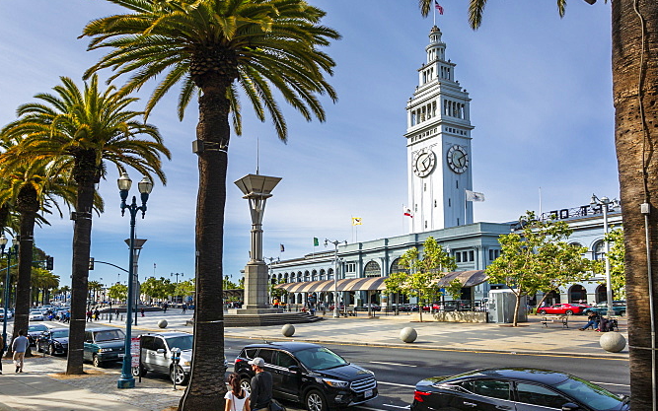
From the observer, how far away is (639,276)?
287 inches

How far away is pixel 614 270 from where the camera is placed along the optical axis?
39.1 metres

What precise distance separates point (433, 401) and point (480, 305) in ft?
206

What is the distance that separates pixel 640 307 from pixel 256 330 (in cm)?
3885

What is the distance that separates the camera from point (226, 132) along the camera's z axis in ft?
47.0

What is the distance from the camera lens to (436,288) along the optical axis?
193ft

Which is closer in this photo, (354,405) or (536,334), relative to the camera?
(354,405)

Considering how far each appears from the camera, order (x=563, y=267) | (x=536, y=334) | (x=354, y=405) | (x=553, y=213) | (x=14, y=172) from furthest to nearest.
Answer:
(x=553, y=213) > (x=563, y=267) > (x=536, y=334) > (x=14, y=172) > (x=354, y=405)

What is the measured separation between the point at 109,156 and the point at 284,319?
1304 inches

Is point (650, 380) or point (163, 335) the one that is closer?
point (650, 380)

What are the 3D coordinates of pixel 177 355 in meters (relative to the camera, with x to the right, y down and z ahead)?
(-5.16, 5.04, 19.39)

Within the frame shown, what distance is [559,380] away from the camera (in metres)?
10.8

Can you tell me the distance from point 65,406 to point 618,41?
14.0m

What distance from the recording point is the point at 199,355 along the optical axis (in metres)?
13.5

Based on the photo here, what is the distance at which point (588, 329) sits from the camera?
38.8 m

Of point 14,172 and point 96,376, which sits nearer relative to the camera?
point 96,376

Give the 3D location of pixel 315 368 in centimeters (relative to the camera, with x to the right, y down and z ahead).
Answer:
(-38, 410, 1480)

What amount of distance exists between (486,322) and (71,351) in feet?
117

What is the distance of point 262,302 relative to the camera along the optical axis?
5284 centimetres

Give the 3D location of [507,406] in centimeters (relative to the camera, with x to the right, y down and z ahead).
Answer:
(314, 356, 1067)

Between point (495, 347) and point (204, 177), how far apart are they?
772 inches

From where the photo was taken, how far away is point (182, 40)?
14540 millimetres

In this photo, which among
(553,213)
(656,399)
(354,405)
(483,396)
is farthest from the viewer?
(553,213)
